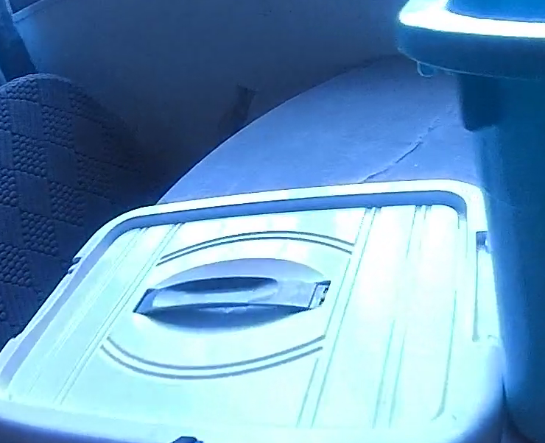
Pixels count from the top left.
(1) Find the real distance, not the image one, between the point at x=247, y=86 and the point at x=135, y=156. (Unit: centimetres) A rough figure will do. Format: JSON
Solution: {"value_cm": 26}
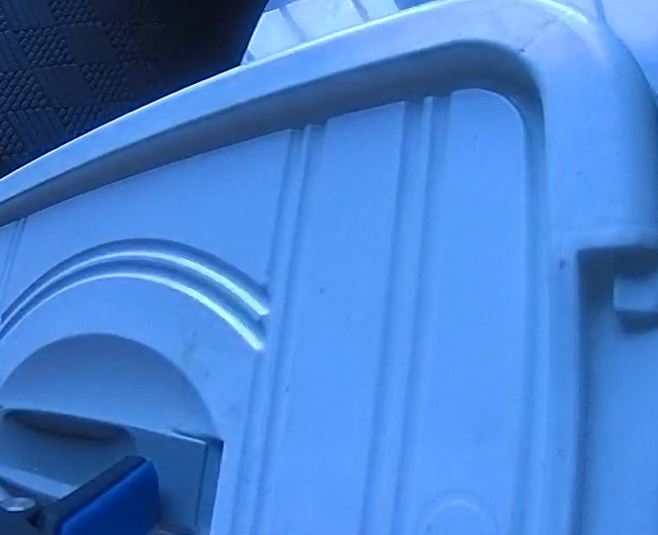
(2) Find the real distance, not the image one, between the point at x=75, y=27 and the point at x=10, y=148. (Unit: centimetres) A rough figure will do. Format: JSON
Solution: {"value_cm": 20}
